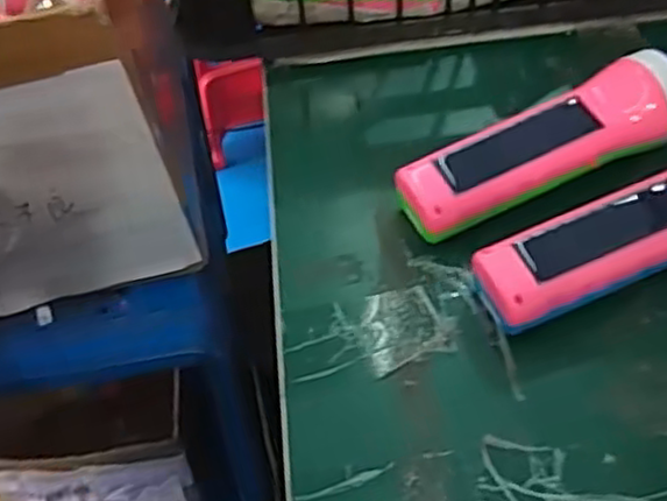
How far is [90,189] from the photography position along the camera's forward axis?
0.55 m

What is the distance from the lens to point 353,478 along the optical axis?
365mm

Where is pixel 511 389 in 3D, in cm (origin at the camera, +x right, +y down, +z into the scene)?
(8.5, 6.7, 38.6)

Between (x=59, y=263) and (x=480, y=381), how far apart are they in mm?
375

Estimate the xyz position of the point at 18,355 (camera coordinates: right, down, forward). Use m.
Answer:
(-0.250, 0.083, 0.635)

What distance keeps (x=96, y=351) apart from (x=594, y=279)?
401 millimetres

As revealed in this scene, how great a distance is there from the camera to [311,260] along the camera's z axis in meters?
0.44

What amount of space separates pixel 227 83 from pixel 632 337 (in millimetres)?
1063

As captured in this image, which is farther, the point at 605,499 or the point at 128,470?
the point at 128,470

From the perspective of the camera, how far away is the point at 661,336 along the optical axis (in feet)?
1.31

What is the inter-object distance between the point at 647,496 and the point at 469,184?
6.84 inches

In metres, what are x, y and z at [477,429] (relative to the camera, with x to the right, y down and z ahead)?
(0.067, 0.083, 0.375)

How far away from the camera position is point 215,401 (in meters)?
0.97

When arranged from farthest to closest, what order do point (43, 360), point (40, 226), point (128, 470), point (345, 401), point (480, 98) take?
point (128, 470)
point (43, 360)
point (40, 226)
point (480, 98)
point (345, 401)

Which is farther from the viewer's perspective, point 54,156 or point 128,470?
point 128,470

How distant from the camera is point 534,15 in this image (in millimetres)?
537

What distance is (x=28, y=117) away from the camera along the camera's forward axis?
1.630 ft

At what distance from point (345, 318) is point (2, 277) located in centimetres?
33.0

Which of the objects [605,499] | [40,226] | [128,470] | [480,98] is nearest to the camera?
[605,499]

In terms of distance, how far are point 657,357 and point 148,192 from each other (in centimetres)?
34.7

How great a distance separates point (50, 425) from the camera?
1.12 meters

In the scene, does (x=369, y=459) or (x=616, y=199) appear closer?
(x=369, y=459)

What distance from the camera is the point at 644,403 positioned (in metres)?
0.38
